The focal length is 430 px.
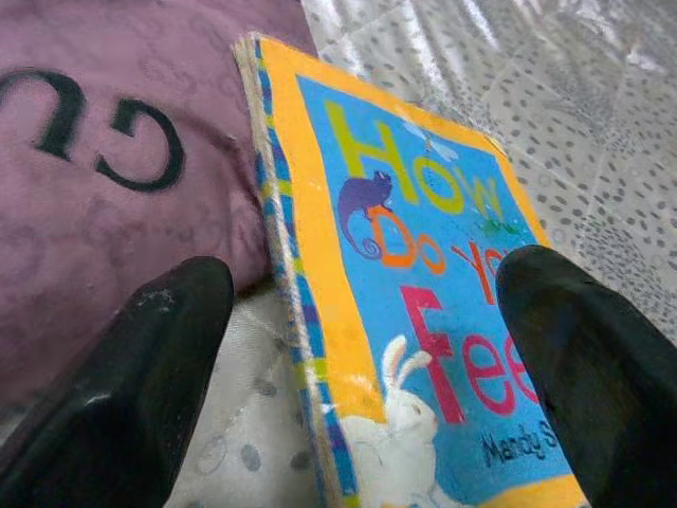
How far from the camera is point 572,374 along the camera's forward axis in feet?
0.24

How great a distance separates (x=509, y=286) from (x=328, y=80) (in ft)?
0.42

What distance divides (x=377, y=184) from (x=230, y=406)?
97 mm

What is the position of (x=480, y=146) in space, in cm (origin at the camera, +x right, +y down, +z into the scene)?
(8.2, -6.4, 25.3)

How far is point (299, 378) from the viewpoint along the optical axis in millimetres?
113

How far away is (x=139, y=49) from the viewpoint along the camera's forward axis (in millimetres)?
134

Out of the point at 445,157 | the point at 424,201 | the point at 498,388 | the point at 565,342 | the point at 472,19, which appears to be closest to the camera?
the point at 565,342

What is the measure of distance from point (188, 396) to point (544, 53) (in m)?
0.39

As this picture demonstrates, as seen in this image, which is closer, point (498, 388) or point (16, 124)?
point (16, 124)

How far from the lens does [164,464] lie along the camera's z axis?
66 millimetres

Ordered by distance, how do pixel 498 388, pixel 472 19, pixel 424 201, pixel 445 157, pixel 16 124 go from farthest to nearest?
pixel 472 19, pixel 445 157, pixel 424 201, pixel 498 388, pixel 16 124

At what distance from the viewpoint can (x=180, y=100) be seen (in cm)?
13.3

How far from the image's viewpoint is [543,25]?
0.39 m

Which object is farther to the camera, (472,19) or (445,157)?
(472,19)

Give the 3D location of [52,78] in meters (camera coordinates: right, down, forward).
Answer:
(-0.075, -0.045, 0.110)

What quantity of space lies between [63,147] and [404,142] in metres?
0.14

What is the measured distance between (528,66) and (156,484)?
36.9 centimetres

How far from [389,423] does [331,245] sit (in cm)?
5.6

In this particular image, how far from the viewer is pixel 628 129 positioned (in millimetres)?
336

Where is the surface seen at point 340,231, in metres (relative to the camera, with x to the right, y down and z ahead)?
(-0.001, -0.008, 0.144)

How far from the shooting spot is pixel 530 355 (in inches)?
3.38

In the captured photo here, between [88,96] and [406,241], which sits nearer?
[88,96]

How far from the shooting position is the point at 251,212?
13.8cm
